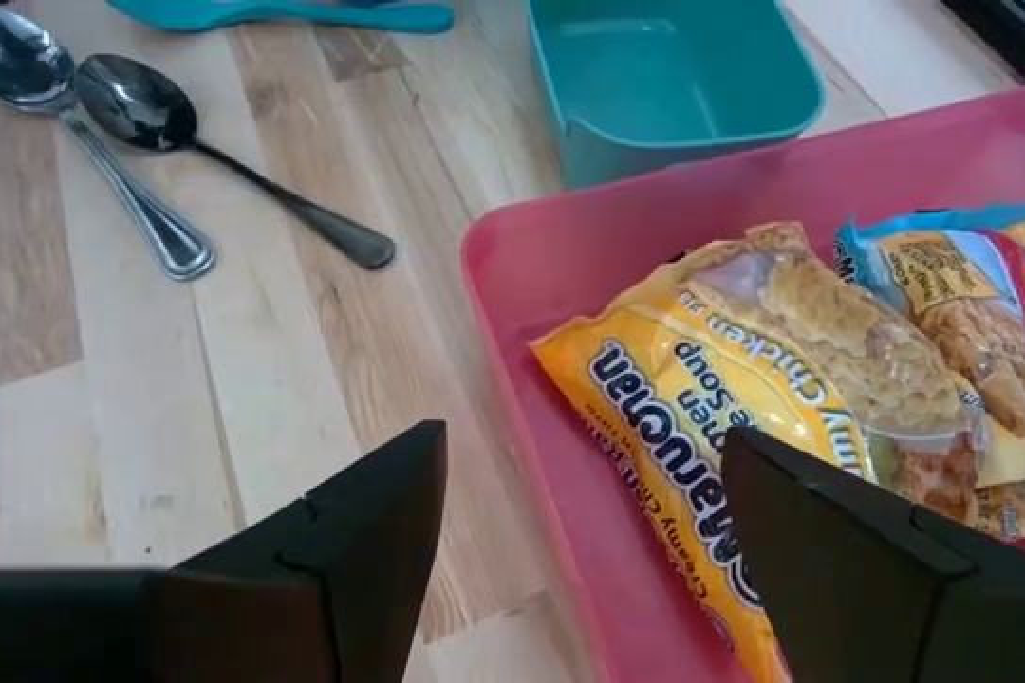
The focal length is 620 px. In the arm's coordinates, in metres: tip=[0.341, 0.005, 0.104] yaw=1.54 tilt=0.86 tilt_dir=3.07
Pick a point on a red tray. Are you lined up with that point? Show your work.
Red tray: pixel (522, 300)
Spot straight below the gripper: (545, 564)
Error right in the picture ≈ -0.009 m
Error up in the picture ≈ 0.092 m
Picture right, in the arm's axes = (cos(yaw), sin(yaw)) = (cos(1.54), sin(1.54)) = (0.031, 1.000)
Picture up, in the arm's axes = (-sin(yaw), cos(yaw)) = (-1.000, 0.031)
Move = error right × picture right + error up × picture up = -0.009 × (0.031, 1.000) + 0.092 × (-1.000, 0.031) = (-0.092, -0.006) m
Goal = tip + move = (0.341, 0.005) + (-0.092, -0.006) = (0.249, -0.001) m
Distance to move = √((-0.092)² + (-0.006)²) = 0.092 m
Lined up (within 0.02 m)? 0.092 ≥ 0.02, so no
